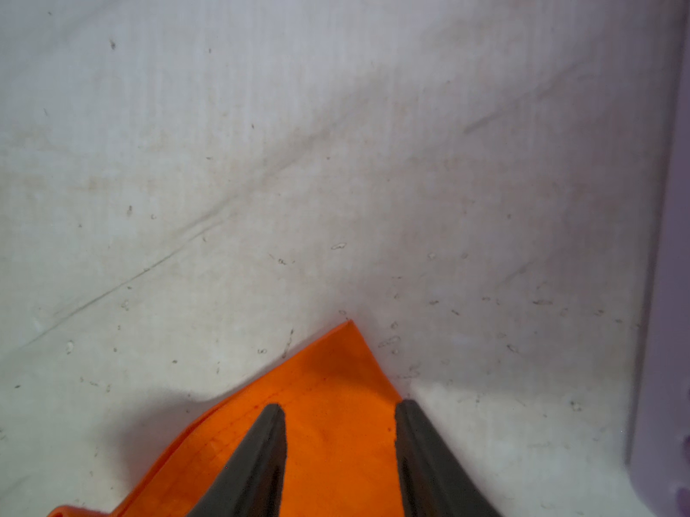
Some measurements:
Relative to the camera, the point at (342, 160) sits at a depth of 111 millimeters.
The point at (333, 393) sits 114 millimeters from the camera.
The point at (527, 255) has a depth from the camera of 109 millimeters.
The camera depth at the point at (434, 148) is 109 millimeters.
